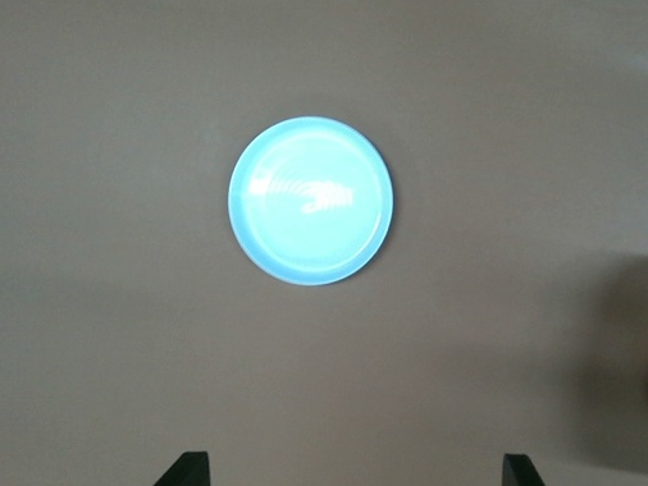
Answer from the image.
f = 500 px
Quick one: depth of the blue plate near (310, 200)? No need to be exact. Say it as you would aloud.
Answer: Fifty-six centimetres
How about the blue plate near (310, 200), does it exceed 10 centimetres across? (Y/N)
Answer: Y
